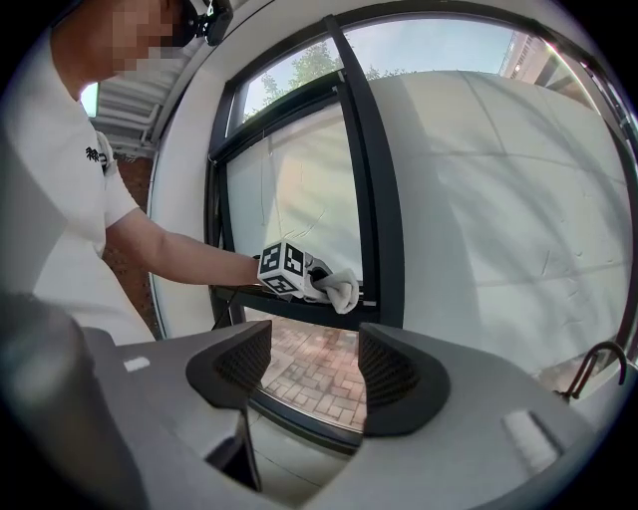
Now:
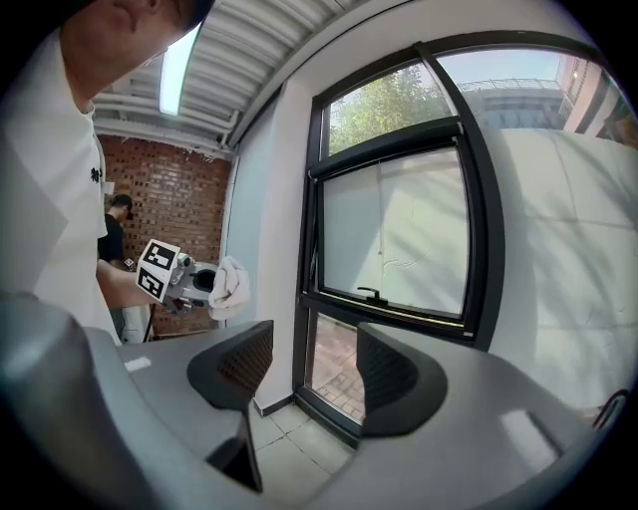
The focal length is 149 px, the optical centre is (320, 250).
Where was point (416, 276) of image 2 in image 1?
[313, 244]
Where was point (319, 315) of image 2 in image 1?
[239, 306]
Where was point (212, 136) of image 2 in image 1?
[135, 135]
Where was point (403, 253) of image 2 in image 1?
[297, 221]
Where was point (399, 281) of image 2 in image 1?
hidden
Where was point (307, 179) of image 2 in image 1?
[208, 163]
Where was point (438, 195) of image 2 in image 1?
[325, 153]
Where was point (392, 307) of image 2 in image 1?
hidden
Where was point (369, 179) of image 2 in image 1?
[262, 152]
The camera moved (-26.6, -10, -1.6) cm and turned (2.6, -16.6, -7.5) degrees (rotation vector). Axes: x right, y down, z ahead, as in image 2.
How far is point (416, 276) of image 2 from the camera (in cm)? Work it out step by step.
In image 1: (313, 244)
Lens distortion: too large to triangulate
Depth: about 56.9 cm
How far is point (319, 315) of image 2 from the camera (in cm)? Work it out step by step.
In image 1: (239, 306)
Lens distortion: too large to triangulate
Depth: about 96.3 cm
